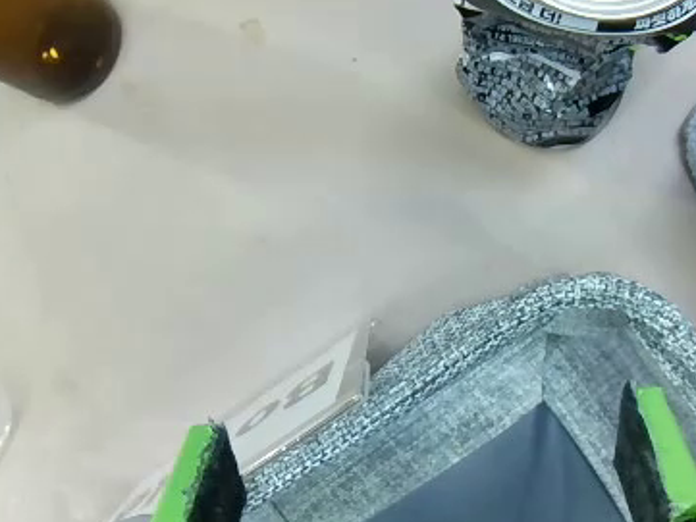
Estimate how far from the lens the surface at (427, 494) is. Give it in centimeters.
23.2 centimeters.
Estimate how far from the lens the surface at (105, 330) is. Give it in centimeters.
26.3 centimeters.
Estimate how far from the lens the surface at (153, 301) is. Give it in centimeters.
25.9 centimeters.
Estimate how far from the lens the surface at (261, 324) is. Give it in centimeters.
25.2 centimeters.
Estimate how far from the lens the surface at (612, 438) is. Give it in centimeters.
21.2 centimeters.
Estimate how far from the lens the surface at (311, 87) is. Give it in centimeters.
25.3 centimeters.
